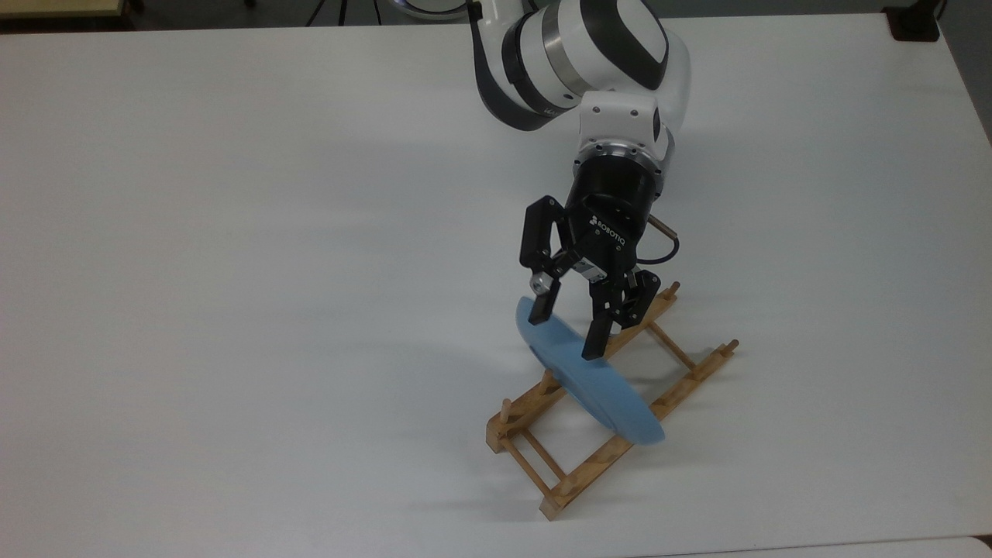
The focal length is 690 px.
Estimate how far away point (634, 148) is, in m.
0.617
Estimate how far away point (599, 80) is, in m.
0.636
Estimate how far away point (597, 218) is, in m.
0.605
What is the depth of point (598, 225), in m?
0.591
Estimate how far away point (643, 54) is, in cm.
62.2
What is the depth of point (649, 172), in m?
0.634
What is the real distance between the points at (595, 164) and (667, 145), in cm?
7.7
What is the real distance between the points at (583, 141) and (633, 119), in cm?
5.7
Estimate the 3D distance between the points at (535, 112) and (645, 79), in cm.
11.6
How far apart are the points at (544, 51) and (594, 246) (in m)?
0.193
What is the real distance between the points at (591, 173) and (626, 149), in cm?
4.0
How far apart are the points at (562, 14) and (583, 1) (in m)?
0.022
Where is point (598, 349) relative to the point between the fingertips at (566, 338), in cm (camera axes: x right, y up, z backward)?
2.7, -1.0, -0.1
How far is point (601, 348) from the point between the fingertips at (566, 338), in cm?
3.1
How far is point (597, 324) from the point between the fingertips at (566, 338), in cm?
3.9
